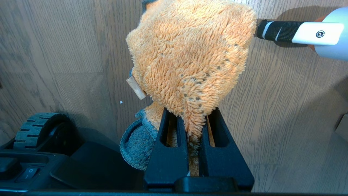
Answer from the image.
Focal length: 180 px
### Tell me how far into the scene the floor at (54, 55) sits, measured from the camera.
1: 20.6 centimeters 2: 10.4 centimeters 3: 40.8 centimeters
3

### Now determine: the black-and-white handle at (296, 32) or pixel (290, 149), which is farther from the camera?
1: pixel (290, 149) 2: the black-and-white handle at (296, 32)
1

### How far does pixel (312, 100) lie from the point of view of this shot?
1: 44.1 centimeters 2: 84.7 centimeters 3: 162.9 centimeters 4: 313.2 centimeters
1

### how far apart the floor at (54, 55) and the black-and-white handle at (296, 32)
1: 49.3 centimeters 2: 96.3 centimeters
1

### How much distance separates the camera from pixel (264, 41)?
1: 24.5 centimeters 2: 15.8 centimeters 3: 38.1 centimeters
3

